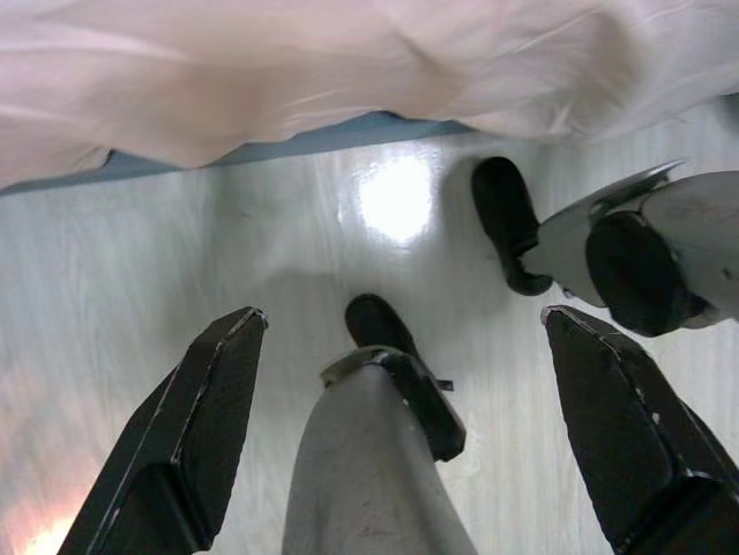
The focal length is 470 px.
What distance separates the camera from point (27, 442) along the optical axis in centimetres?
65.0

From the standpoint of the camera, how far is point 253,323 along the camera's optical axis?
10.3 centimetres

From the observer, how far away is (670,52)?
0.239 m

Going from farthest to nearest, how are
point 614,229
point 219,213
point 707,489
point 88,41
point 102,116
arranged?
point 219,213 → point 614,229 → point 102,116 → point 88,41 → point 707,489

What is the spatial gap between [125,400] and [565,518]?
0.663 metres

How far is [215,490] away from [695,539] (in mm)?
75

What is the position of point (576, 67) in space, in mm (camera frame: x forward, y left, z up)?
(249, -108, 111)

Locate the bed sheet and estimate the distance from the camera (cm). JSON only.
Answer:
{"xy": [346, 68], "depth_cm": 23.2}

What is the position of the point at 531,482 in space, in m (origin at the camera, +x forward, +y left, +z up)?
(0.697, -0.235, -0.307)

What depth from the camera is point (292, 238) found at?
2.035ft

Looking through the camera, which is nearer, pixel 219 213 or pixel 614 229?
pixel 614 229

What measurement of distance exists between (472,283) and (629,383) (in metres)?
0.573

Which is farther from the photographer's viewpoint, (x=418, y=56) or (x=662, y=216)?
(x=662, y=216)

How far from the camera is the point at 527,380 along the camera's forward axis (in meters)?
0.665

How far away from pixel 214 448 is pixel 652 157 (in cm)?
70.3

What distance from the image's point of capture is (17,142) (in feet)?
0.891

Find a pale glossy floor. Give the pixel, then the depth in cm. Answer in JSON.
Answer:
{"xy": [174, 267], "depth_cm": 61.8}

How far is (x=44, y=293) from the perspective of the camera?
0.617 metres

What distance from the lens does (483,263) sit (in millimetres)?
641
